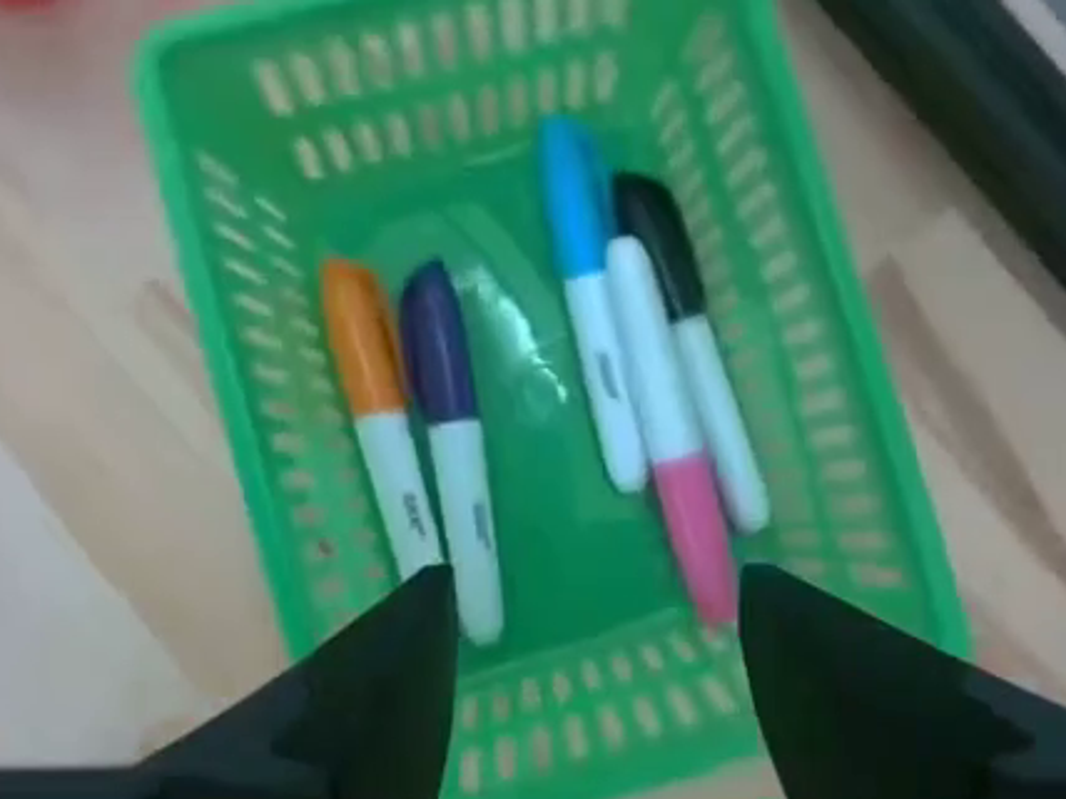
Give me the width of the orange cap at (354, 297), please. Reply in plain English.
=> About 1.5 centimetres.
The pink cap at (686, 489) — depth? Reply in plain English.
=> Somewhere near 18.1 centimetres.
wondering how long the orange cap at (354, 297) is
Reply in plain English.
=> That's around 3.5 centimetres.
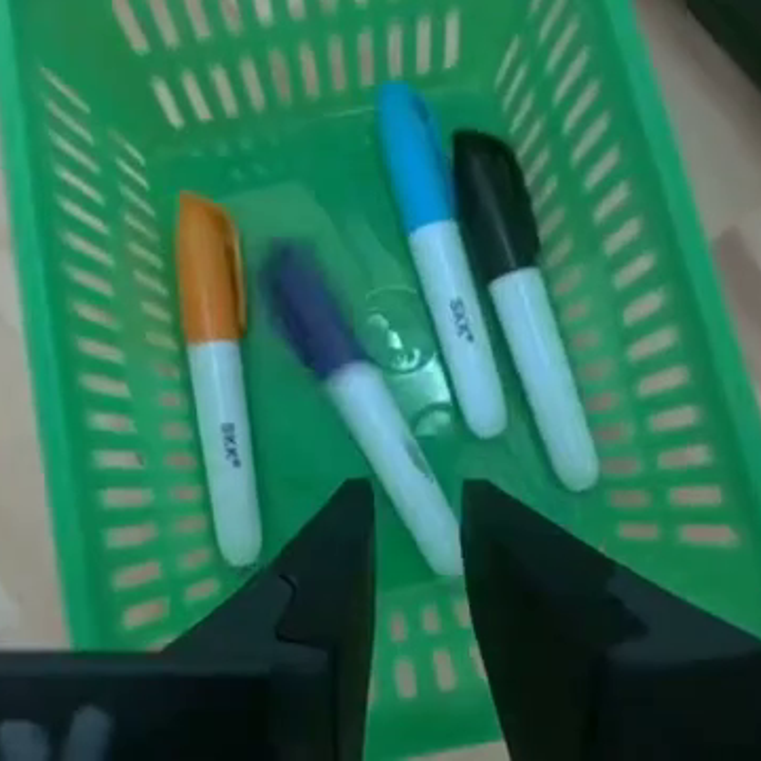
Give me the width of the purple-capped marker at (303, 305), please. Reply in plain English.
=> About 1.2 centimetres.
The orange-capped marker at (206, 229) — depth? Reply in plain English.
=> Somewhere near 16.4 centimetres.
wondering how long the purple-capped marker at (303, 305) is
Reply in plain English.
=> That's around 9.0 centimetres.
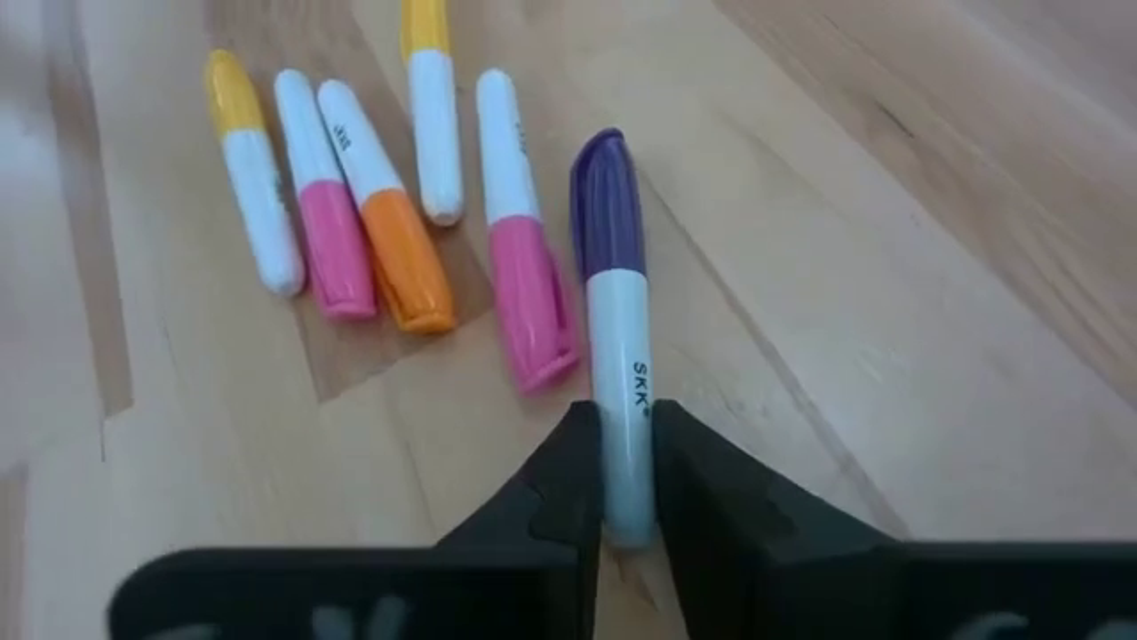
The orange-capped marker at (409, 267) — depth? Reply in plain English.
=> Somewhere near 12.5 centimetres.
